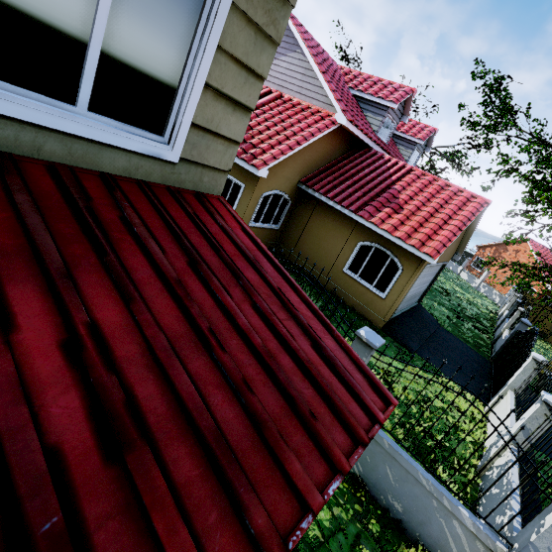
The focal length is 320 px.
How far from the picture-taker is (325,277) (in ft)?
43.9

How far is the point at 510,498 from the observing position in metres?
5.47

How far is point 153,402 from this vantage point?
1.12 meters

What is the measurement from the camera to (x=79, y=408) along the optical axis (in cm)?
98

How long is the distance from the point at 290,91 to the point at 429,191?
7.55m

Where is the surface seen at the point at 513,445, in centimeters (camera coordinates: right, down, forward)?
(526, 372, 692)

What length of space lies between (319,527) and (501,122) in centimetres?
2051

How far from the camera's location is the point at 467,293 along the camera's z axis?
28620 millimetres

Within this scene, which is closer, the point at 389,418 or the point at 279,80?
the point at 389,418

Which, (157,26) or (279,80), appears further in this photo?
(279,80)

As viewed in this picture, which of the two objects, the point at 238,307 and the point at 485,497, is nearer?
the point at 238,307

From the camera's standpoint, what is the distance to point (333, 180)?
13.3 meters

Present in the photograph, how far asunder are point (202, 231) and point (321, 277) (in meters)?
11.7

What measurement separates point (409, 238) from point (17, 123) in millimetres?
11141

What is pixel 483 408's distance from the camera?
10.0 meters

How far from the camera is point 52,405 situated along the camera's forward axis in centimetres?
95

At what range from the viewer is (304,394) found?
1.56 metres

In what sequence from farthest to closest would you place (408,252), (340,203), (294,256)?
(294,256)
(340,203)
(408,252)

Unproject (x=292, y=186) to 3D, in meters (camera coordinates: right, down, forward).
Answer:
(0.74, -3.79, 13.22)

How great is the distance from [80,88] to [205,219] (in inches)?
38.8

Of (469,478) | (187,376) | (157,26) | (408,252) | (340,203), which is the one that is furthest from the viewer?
(340,203)

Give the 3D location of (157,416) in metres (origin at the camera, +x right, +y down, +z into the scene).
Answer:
(-0.39, 0.46, 1.09)

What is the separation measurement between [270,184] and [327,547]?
34.7ft
